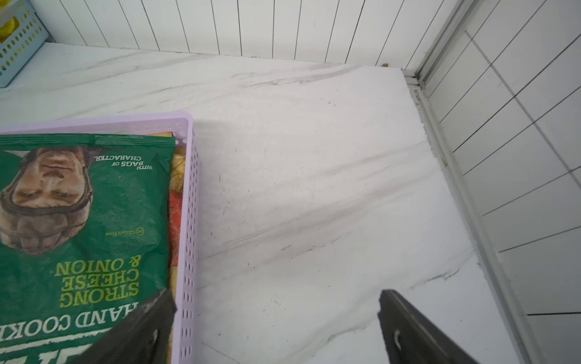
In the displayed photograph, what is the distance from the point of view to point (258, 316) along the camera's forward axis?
0.847 feet

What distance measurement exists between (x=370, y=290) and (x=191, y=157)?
278 millimetres

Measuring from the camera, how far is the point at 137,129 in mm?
292

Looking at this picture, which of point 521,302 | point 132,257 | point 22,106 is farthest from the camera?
point 22,106

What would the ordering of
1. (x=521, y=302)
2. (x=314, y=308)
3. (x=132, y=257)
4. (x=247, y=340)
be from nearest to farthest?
(x=132, y=257), (x=247, y=340), (x=314, y=308), (x=521, y=302)

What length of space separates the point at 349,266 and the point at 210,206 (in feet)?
0.697

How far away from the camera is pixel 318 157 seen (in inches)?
15.03

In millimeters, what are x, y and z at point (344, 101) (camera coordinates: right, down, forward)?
(113, -160, 464)

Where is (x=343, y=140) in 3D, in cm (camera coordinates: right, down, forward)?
(9.8, -7.3, 40.8)

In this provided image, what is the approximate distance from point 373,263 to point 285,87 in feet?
1.187

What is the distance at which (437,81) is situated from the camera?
528 mm

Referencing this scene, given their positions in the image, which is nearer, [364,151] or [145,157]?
[145,157]

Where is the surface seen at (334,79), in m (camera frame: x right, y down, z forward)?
(0.099, -0.219, 0.500)

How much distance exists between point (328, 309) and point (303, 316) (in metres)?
0.031

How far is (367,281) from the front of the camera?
0.953 ft

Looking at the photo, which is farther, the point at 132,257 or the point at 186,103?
the point at 186,103

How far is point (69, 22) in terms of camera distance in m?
0.475

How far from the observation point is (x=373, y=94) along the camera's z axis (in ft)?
1.593

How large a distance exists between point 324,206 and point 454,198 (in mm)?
228

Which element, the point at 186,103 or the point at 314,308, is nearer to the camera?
the point at 314,308

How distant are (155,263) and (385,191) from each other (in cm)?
33.5

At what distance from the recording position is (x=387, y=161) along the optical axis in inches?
15.47

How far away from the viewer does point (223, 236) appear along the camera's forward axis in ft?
0.984
